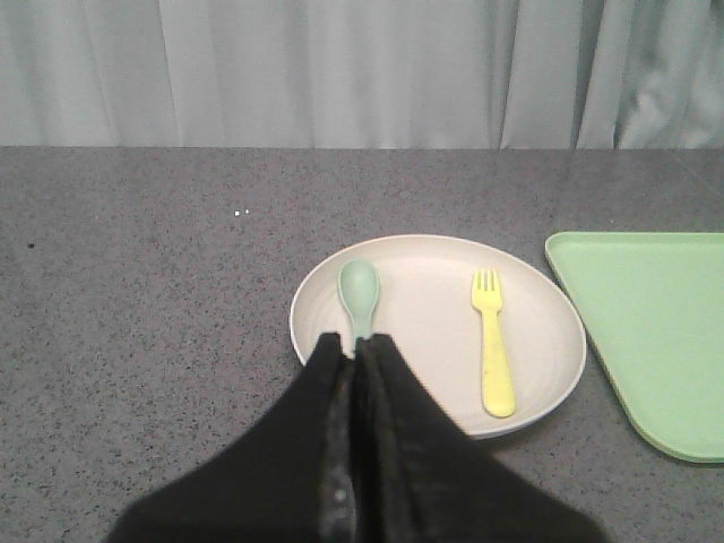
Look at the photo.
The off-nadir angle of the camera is 54°.
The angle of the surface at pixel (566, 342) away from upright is 37°.
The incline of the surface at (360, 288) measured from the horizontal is 16°.
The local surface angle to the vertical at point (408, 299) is 83°.
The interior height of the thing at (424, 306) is 2.8 centimetres.
